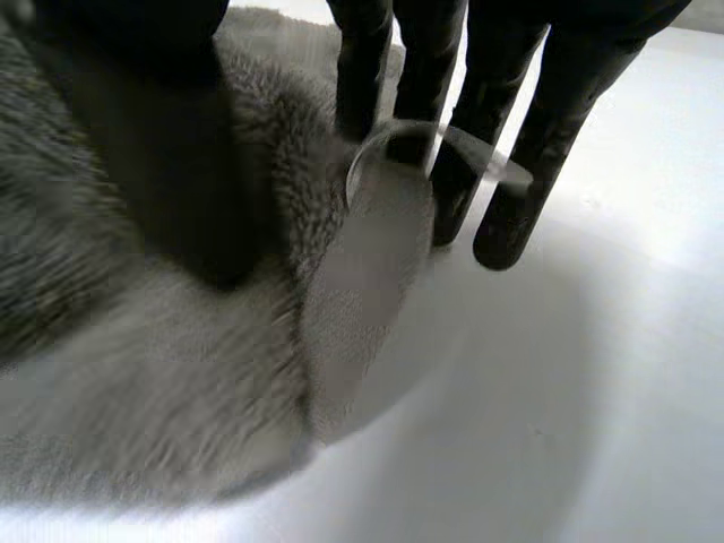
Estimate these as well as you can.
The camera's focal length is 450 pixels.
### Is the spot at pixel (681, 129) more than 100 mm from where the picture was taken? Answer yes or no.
yes

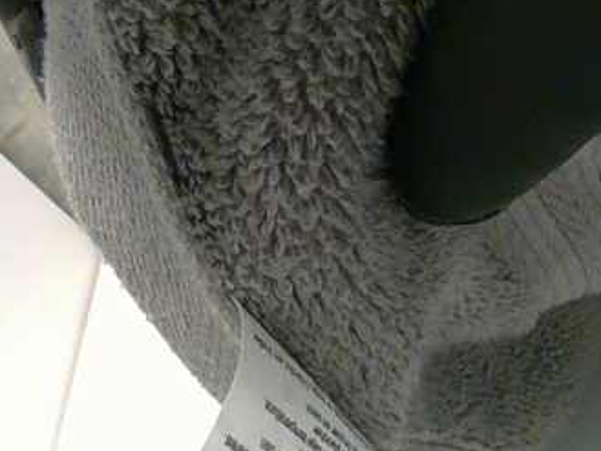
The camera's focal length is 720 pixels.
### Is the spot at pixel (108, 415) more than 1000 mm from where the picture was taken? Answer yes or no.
no

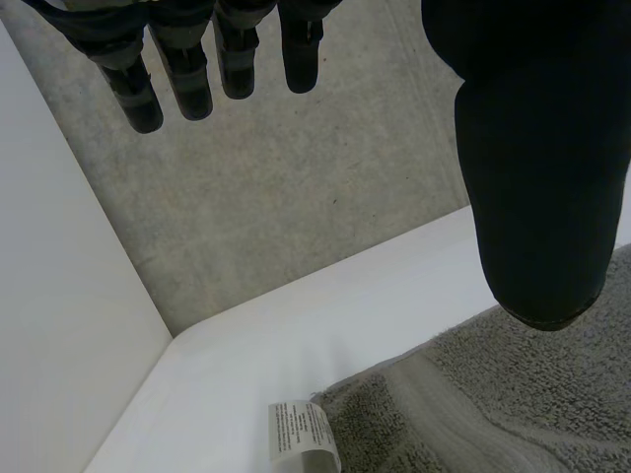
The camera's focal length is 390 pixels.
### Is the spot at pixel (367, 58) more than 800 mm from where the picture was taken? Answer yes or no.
no

